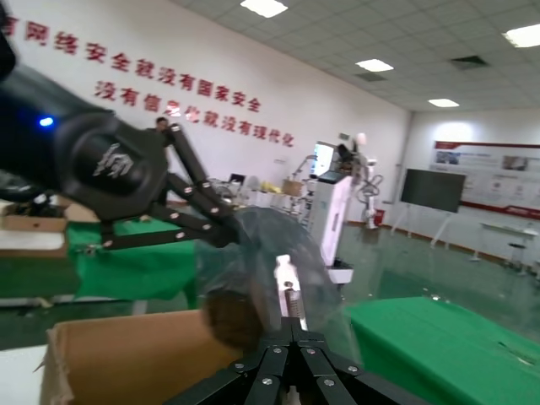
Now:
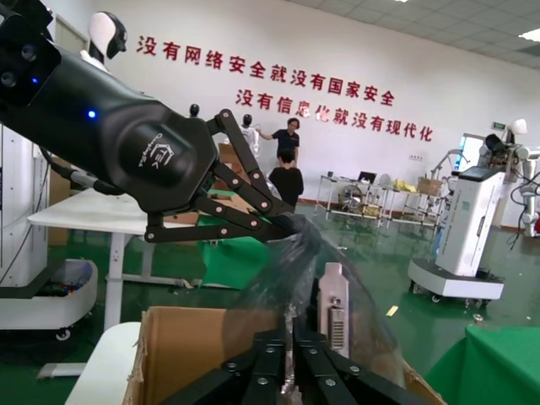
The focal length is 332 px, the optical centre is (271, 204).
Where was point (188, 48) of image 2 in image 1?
[30, 24]
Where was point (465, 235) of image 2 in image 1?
[323, 231]
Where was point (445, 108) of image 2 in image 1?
[303, 118]
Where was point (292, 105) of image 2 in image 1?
[160, 103]
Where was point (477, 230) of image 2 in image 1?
[332, 226]
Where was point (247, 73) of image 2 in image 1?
[108, 64]
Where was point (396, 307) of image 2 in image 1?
hidden
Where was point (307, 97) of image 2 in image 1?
[176, 97]
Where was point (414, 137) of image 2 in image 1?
[278, 142]
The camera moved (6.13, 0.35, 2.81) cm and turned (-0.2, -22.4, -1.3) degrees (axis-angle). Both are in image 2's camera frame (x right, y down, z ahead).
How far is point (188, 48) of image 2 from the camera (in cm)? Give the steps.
Same point in image 1: (30, 24)
Lens distortion: small
Without the rotation = (30, 24) rotated by (0.2, 22.4, 1.3) degrees = (194, 49)
Shift in x = 194 - 188 = 6 px, too small to triangulate
Estimated depth ≈ 516.2 cm
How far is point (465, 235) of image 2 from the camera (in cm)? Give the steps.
Same point in image 1: (323, 231)
Lens distortion: small
Without the rotation = (323, 231) rotated by (0.2, 22.4, 1.3) degrees = (472, 237)
Shift in x = 472 - 465 = 7 px, too small to triangulate
Estimated depth ≈ 270.2 cm
